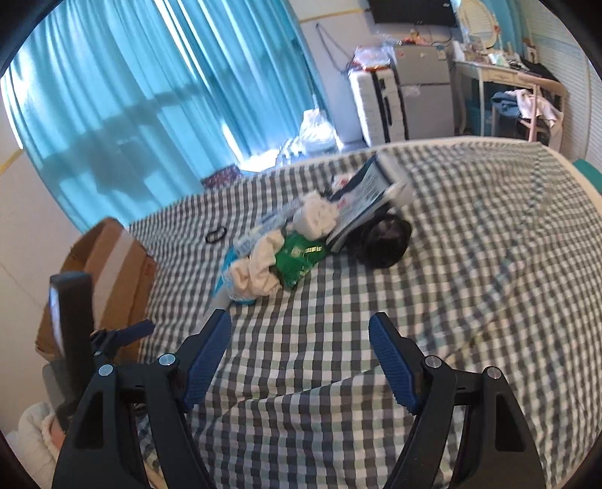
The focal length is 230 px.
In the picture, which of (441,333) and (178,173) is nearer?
(441,333)

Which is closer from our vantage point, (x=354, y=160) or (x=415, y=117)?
(x=354, y=160)

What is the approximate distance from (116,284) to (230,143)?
75.05 inches

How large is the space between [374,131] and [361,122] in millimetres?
224

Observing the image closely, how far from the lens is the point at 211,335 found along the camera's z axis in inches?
3.47

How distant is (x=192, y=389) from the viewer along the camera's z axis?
6.1 centimetres

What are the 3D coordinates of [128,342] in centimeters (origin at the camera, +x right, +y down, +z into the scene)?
(-18.9, 9.9, 18.4)

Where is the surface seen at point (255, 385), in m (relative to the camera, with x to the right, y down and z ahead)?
(-0.048, 0.136, 0.203)

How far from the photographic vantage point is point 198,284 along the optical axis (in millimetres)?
328

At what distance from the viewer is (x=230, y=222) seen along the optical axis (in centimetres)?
39.0

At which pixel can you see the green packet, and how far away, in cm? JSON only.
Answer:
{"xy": [301, 259], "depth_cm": 27.6}

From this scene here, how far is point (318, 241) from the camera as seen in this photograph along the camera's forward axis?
0.917 feet

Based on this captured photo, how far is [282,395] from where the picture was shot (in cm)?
18.7

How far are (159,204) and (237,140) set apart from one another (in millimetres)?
1176

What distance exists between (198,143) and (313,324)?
174.5 cm

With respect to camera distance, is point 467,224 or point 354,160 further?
point 354,160

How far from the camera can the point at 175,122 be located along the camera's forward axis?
123.9 cm

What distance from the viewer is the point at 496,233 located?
0.206 metres
